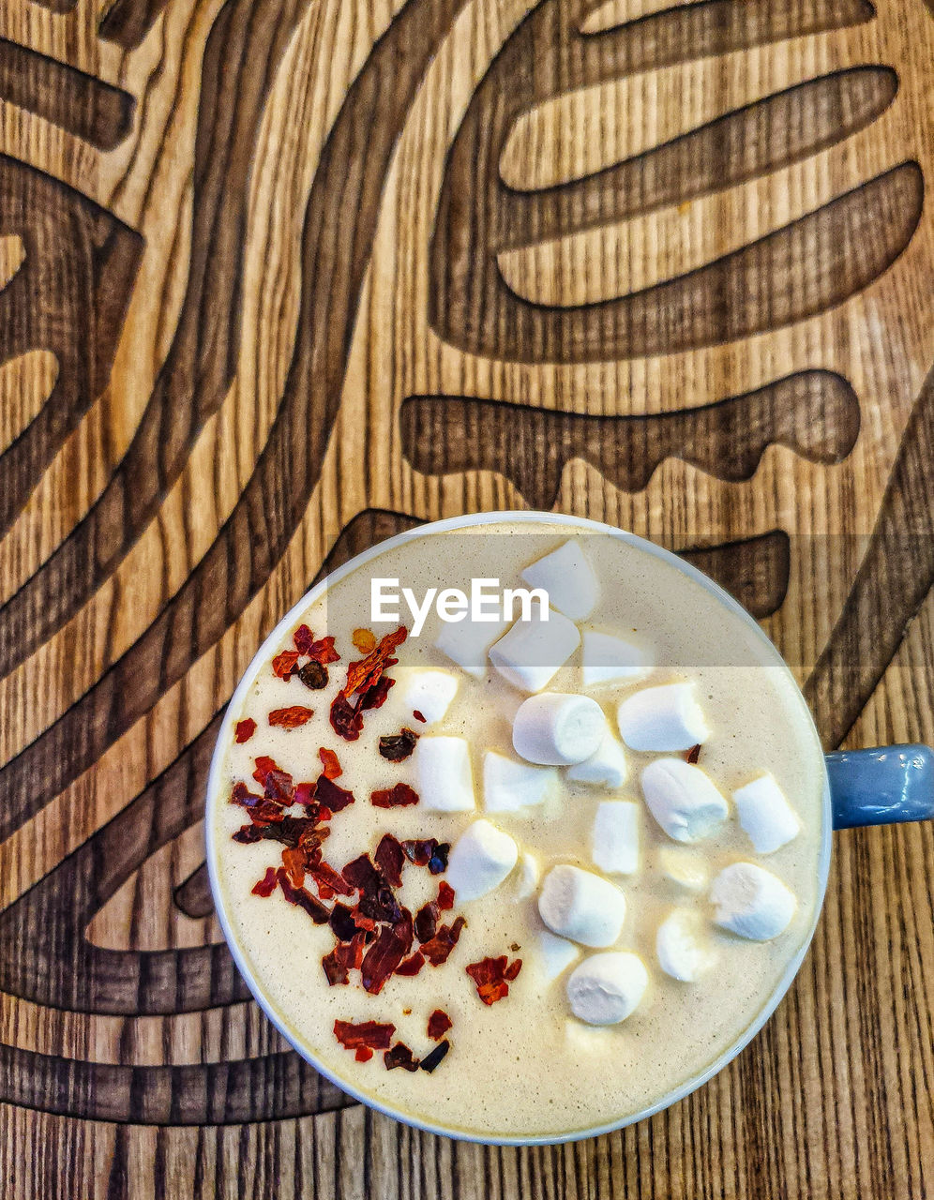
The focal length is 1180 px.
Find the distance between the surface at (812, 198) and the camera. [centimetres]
24.5 cm.
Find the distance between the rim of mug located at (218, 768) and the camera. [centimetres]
19.6 cm.
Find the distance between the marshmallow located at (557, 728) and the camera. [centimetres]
18.4 cm.
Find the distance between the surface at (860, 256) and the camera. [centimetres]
24.4 cm.
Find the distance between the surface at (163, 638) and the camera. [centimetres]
24.0 cm.
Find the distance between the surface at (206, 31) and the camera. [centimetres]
24.8 cm.
